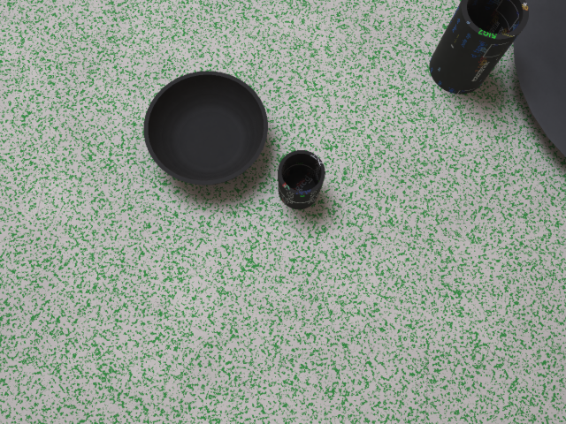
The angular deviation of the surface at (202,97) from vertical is 44°.
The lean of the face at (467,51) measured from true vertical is 0°.
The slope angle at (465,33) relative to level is 90°.
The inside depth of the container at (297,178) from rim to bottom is 4 cm.
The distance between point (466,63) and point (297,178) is 14 cm.
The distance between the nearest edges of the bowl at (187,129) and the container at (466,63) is 14 cm.
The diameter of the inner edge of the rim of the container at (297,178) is 3 cm.
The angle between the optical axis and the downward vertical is 16°.
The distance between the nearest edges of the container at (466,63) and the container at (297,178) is 12 cm.
